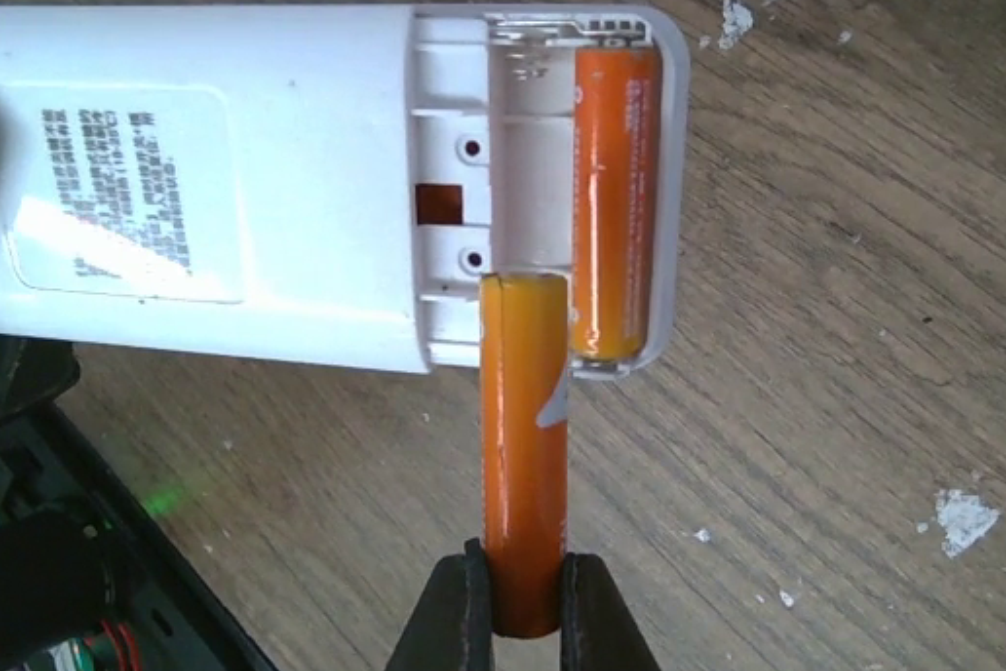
Which side edge of the frame is the remote control closest to: right or left?
left

The gripper is over the battery at (x=521, y=443) and must go to the remote control. Which way across the image should it move, right or left?
left

